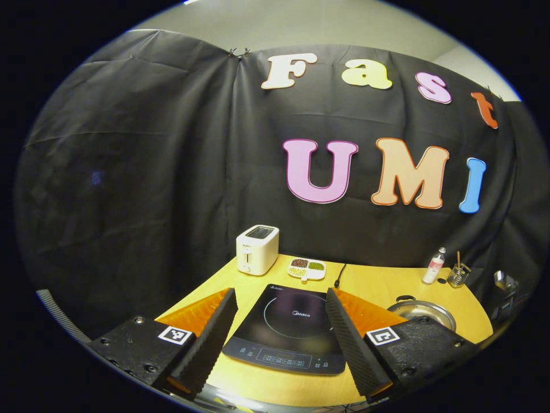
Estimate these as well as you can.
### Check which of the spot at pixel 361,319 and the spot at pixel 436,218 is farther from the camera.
the spot at pixel 436,218

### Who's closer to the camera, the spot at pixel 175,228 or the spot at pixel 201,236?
the spot at pixel 175,228

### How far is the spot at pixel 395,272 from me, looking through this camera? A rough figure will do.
64 cm

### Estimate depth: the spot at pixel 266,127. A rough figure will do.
78 cm

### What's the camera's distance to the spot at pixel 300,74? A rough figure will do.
67 cm

